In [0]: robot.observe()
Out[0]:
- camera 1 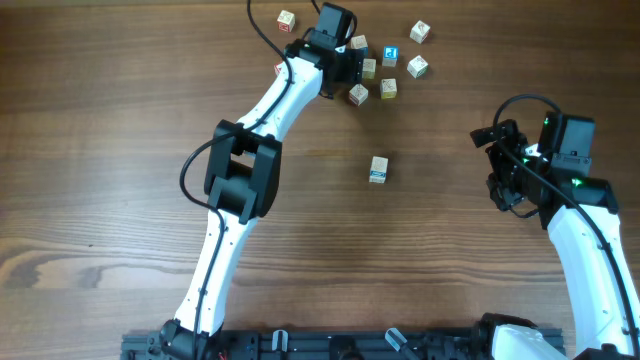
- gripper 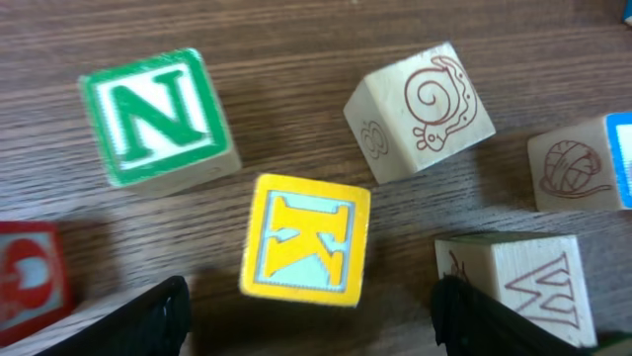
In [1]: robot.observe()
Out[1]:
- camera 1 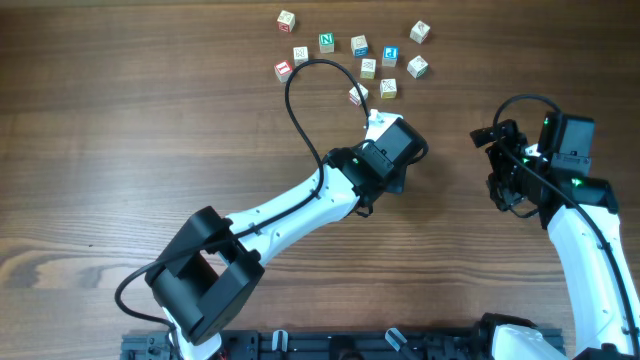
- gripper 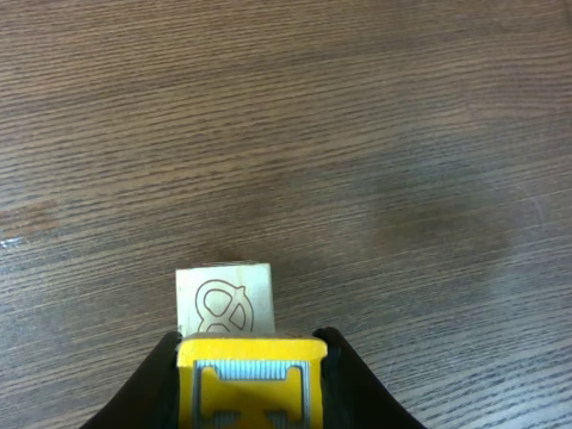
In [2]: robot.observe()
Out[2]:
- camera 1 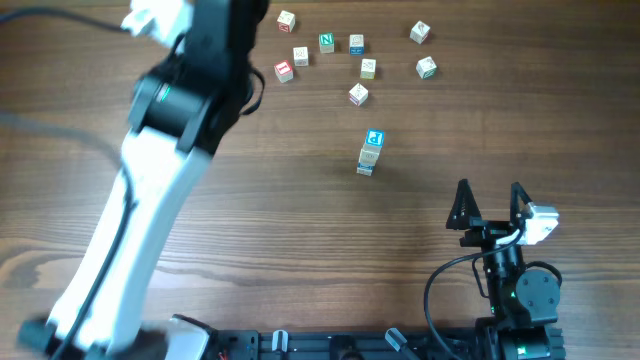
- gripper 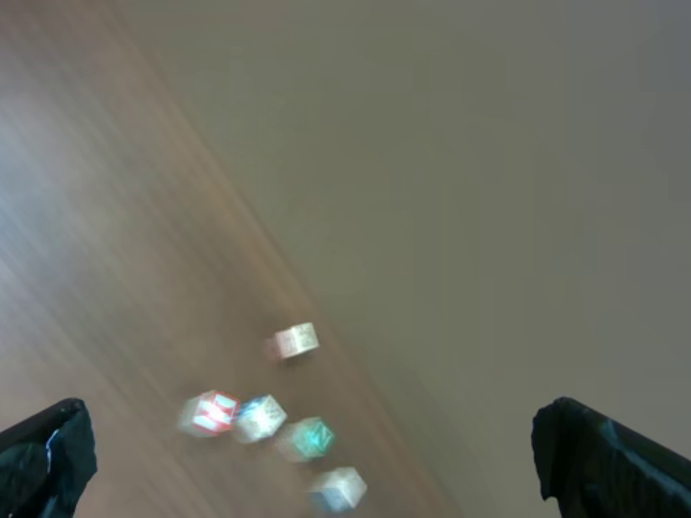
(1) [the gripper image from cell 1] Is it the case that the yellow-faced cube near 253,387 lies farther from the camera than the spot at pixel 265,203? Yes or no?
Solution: no
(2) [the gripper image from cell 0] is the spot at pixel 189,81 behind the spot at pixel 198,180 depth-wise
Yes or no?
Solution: no
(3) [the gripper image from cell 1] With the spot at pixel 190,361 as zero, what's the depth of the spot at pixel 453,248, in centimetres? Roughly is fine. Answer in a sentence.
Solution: The distance from the camera to the spot at pixel 453,248 exceeds that to the spot at pixel 190,361 by 13 centimetres.
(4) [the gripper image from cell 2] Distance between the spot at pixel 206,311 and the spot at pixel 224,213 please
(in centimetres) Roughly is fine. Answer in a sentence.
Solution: From the spot at pixel 206,311 to the spot at pixel 224,213 it is 13 centimetres.
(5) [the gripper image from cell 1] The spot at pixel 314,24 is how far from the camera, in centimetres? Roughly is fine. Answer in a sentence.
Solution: Seen from the camera, the spot at pixel 314,24 lies at a depth of 20 centimetres.
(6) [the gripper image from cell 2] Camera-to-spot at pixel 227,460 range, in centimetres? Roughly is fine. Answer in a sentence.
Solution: The photo places the spot at pixel 227,460 at a depth of 46 centimetres.
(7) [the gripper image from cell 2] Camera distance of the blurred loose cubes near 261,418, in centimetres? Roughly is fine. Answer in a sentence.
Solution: The camera depth at the blurred loose cubes near 261,418 is 47 centimetres.
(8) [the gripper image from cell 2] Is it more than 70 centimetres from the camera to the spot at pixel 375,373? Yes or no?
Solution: no
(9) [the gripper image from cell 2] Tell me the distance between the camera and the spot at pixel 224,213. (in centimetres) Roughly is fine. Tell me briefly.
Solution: The spot at pixel 224,213 sits 57 centimetres from the camera.
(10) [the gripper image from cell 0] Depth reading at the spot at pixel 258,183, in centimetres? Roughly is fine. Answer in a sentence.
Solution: The estimated depth of the spot at pixel 258,183 from the camera is 8 centimetres.
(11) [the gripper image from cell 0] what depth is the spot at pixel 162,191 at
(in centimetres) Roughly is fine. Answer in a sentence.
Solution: The spot at pixel 162,191 appears at a camera distance of 10 centimetres.
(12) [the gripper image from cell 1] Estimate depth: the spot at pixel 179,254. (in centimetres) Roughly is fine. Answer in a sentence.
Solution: The camera is separated from the spot at pixel 179,254 by 17 centimetres.
